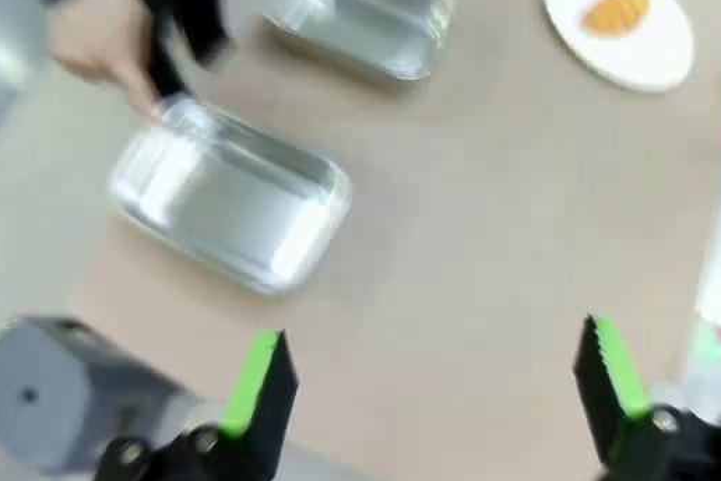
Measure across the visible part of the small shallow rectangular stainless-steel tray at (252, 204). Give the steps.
Physical size ≈ 12.6 cm
Opposite edges: (195, 256), (261, 131)
Size in pixels = √((261 - 195)² + (256 - 131)²) = 141 px
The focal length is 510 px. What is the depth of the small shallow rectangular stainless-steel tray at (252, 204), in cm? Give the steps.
Depth = focal length × physical size / size in pixels = 510 × 12.6 / 141 = 45.6 cm
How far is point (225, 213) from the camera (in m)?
0.457
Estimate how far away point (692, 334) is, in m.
0.476
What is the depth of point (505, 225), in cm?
48.9
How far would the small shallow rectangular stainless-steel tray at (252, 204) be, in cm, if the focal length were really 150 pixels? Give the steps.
Depth = focal length × physical size / size in pixels = 150 × 12.6 / 141 = 13.4 cm
